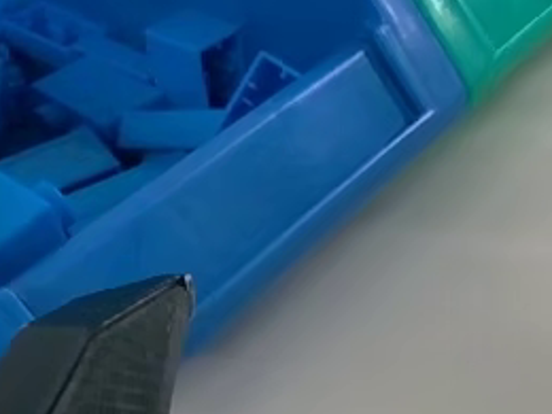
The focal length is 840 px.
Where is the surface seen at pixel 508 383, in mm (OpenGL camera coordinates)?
(48, -36, -166)

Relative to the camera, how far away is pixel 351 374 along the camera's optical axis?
0.173 meters

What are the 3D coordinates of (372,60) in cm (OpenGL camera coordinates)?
(2.1, 3.2, -18.3)

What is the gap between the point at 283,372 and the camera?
176 mm

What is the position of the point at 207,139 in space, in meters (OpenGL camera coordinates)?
(-0.015, 0.016, -0.203)

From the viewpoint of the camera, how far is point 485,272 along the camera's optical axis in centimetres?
19.1

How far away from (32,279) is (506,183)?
0.411ft

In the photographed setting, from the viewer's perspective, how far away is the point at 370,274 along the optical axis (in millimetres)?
195

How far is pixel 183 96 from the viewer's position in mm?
224

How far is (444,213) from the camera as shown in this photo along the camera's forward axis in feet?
0.684

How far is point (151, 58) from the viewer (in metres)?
0.226

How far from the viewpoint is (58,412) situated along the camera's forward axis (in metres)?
0.069

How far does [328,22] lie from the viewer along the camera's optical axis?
19.5 cm
